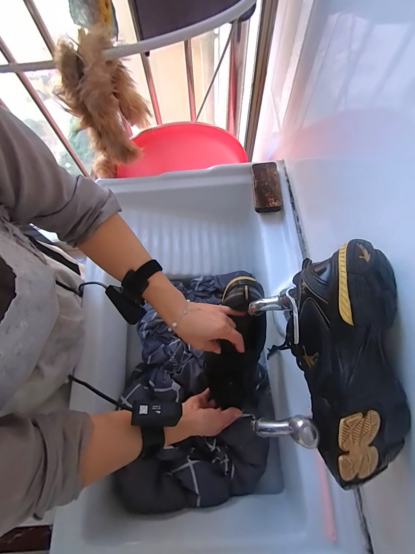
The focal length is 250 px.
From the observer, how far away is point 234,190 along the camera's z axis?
0.69 metres

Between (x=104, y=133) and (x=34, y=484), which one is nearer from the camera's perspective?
(x=34, y=484)

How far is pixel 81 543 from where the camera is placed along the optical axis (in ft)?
1.41

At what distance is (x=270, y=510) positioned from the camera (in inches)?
18.48

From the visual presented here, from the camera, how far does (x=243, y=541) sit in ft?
1.36

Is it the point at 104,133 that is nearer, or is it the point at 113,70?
the point at 113,70

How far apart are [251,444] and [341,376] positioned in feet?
1.24

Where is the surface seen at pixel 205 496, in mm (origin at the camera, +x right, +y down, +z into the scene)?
(-5, 426, 492)

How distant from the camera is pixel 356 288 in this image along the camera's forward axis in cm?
26.1

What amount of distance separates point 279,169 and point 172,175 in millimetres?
281

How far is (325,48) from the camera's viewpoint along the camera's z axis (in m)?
0.73

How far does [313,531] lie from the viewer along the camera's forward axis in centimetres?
40.9

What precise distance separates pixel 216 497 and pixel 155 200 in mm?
706

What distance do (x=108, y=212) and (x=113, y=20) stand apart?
0.53 meters

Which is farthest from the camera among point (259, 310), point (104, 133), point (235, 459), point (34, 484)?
point (104, 133)

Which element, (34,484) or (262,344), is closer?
(34,484)

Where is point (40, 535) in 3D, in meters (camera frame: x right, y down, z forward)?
(-0.708, 1.090, 1.070)

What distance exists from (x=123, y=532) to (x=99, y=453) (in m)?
0.26

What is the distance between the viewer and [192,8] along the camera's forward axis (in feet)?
1.83

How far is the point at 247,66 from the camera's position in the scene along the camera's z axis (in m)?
0.78

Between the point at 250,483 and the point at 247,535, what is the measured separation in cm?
11.6

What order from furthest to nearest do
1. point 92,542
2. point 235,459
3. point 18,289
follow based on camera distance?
point 235,459, point 92,542, point 18,289

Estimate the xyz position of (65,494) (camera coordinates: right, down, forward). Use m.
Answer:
(-0.158, 0.241, 0.282)
